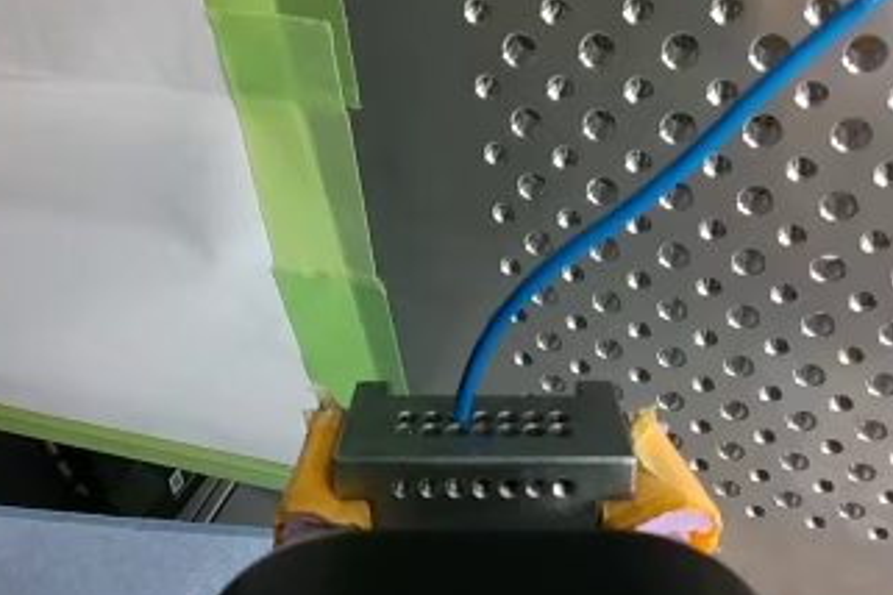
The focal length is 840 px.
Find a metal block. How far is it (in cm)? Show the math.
Location: (518, 471)
Endpoints: (338, 454), (632, 454)
Span in the image = 632 - 338 = 294 px
Physical span ≈ 4.0 cm
Distance from the camera = focal length · physical span / span in the image = 840 · 4.0 / 294 = 11.4 cm
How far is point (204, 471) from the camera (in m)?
0.439
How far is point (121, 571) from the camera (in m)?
0.439
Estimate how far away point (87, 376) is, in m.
0.409
